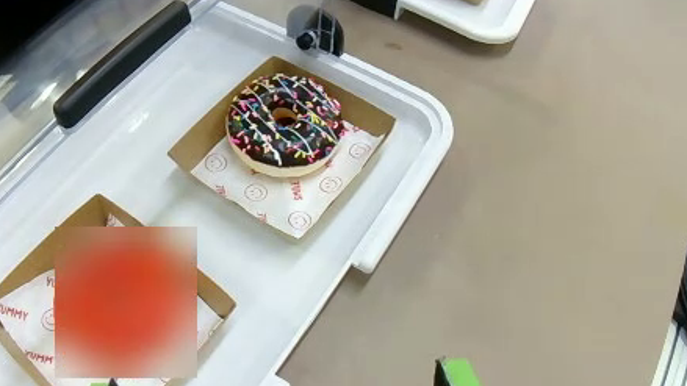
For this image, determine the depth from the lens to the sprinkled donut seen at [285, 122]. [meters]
0.461 meters
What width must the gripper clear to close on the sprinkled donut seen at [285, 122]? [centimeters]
9.0 centimeters
